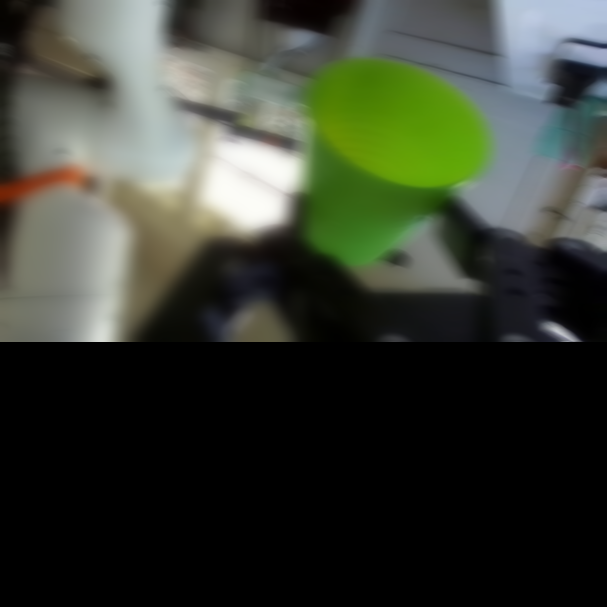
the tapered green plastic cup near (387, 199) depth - 13 cm
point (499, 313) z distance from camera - 8 cm
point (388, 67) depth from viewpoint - 16 cm
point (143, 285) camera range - 201 cm
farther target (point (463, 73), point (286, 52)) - point (286, 52)
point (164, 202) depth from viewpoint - 222 cm
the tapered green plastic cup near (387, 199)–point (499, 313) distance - 6 cm
